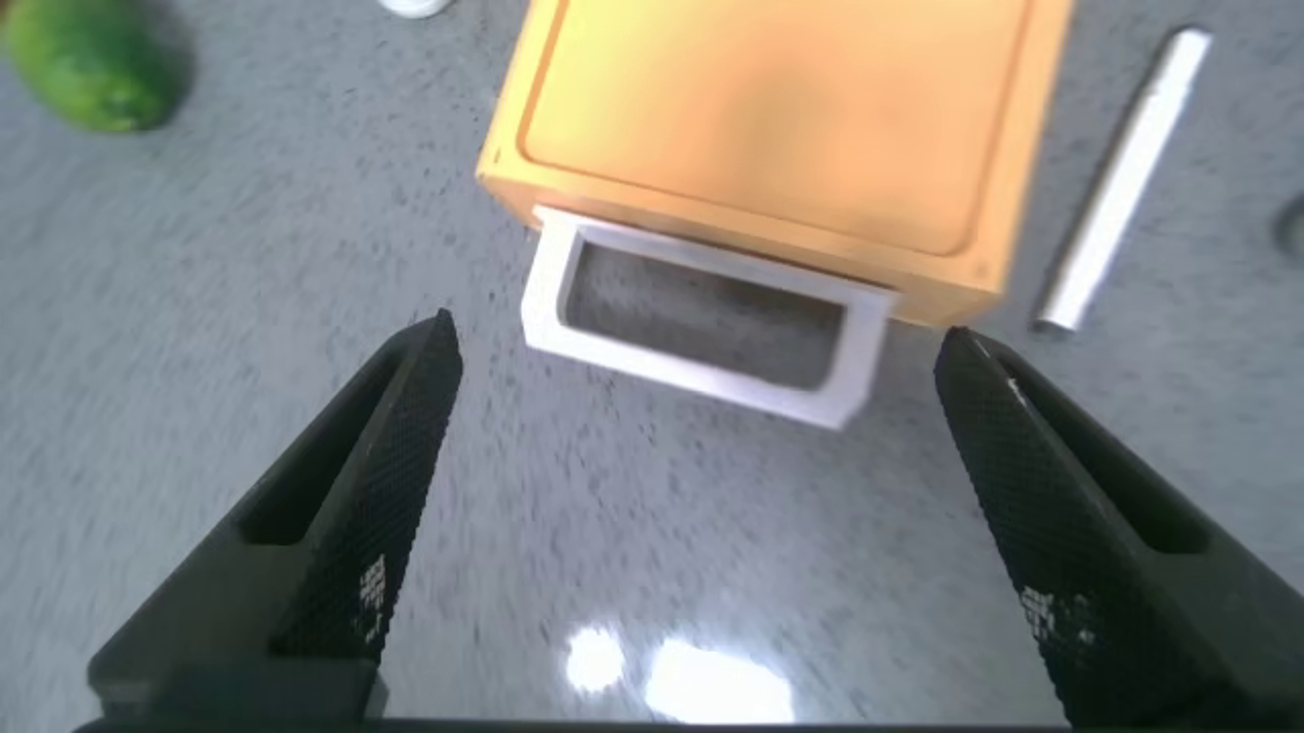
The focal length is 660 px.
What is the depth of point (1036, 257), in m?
0.294
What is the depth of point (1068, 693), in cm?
8.5
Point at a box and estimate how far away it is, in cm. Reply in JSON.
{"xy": [785, 113], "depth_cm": 24.1}
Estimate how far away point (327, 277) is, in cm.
34.1
